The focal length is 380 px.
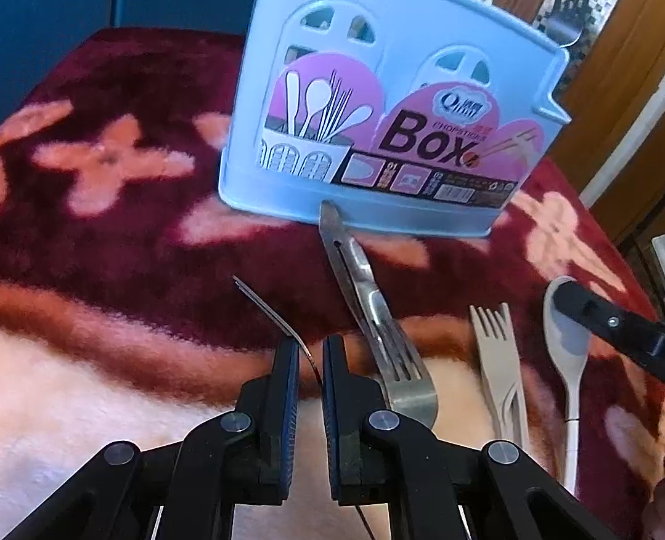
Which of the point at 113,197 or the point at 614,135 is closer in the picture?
the point at 113,197

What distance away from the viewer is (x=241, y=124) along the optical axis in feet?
0.547

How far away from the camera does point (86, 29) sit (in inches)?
15.39

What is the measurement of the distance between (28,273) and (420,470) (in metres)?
0.161

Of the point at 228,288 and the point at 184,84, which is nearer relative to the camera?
the point at 228,288

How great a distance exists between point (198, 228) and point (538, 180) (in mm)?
344

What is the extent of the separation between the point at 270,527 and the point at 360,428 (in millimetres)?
58

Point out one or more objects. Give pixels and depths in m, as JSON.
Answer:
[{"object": "light blue utensil box", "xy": [383, 91], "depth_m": 0.151}, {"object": "white spoon", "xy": [567, 356], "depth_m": 0.172}, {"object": "metal fork", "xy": [272, 313], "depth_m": 0.157}, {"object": "beige plastic fork", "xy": [496, 356], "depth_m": 0.170}, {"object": "red flowered blanket", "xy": [87, 209], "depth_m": 0.160}]

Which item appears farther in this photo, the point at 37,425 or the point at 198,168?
the point at 198,168

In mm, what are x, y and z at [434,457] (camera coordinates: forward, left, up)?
(70, -21, -39)

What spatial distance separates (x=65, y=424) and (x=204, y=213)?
0.406ft

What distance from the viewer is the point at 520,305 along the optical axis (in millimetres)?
211

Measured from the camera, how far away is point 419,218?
0.727 ft

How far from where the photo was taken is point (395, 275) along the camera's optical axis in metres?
0.194

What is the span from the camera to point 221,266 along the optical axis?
0.541 feet

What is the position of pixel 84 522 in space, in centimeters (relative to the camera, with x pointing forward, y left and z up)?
(4.9, 4.6, -5.0)

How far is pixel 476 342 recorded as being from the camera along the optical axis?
179 millimetres

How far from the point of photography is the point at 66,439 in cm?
9.5
